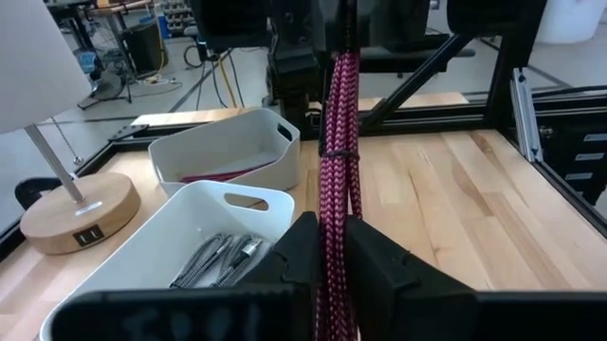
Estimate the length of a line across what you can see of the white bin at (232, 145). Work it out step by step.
True size ≈ 21.3 cm
Opposite edges: (150, 155), (299, 148)
Size in the image = √((299 − 150)² + (155 − 148)²) = 149 px
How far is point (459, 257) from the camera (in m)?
0.330
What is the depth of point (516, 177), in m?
0.430
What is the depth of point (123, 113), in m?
3.108
